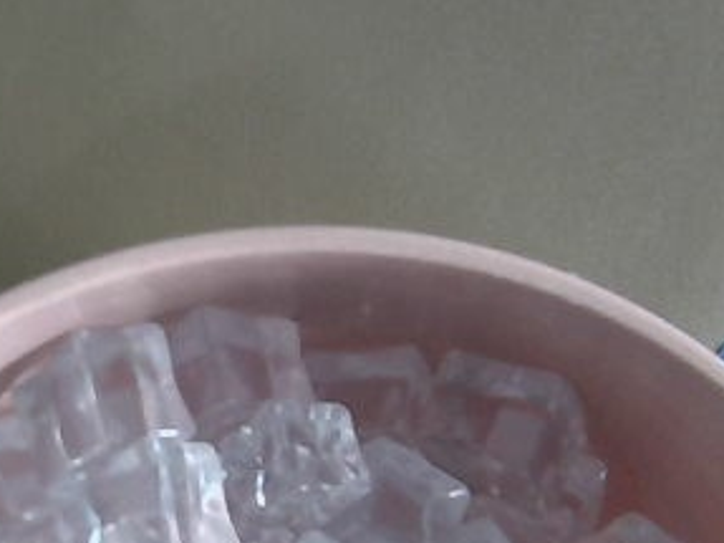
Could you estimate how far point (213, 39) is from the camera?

approximately 258 millimetres

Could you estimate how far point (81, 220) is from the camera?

approximately 254 millimetres

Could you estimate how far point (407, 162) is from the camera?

approximately 265 millimetres

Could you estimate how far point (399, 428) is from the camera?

approximately 215 millimetres

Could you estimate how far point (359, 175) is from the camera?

approximately 263 millimetres

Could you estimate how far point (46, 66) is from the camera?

approximately 253 millimetres

